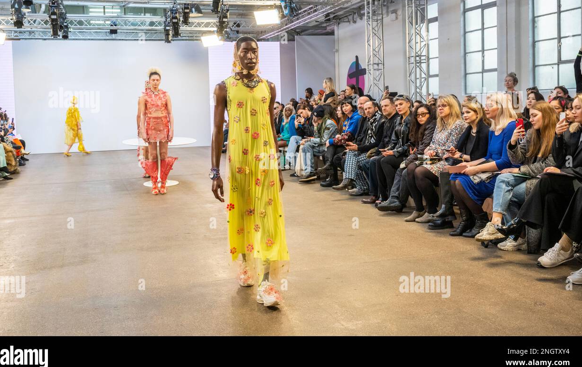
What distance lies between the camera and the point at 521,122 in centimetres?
438

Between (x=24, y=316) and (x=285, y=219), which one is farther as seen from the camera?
(x=285, y=219)

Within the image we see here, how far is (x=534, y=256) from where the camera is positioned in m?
3.79

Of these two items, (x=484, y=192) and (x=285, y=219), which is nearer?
(x=484, y=192)

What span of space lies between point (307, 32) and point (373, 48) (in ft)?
25.5

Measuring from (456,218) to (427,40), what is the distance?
21.8 ft

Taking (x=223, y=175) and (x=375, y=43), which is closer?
(x=223, y=175)

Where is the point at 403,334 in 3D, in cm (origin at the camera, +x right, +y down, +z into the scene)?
(49, 66, 255)

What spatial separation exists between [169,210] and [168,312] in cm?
319

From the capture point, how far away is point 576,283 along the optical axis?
10.4 ft

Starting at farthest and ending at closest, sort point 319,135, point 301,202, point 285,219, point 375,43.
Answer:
point 375,43 > point 319,135 > point 301,202 > point 285,219

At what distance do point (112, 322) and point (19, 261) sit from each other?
168 centimetres

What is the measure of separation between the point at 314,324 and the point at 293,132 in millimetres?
6423

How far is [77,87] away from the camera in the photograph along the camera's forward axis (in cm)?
1567

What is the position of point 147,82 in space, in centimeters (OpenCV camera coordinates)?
(-177, -125, 717)

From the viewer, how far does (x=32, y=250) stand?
4.39 m

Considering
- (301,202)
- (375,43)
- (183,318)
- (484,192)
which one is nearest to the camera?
(183,318)

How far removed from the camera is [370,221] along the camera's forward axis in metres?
5.15

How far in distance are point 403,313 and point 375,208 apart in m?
3.00

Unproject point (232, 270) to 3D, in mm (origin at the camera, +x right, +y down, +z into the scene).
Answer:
(-368, 551, 3675)

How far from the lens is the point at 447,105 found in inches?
198

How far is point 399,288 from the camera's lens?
127 inches

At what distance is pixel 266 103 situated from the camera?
9.90ft
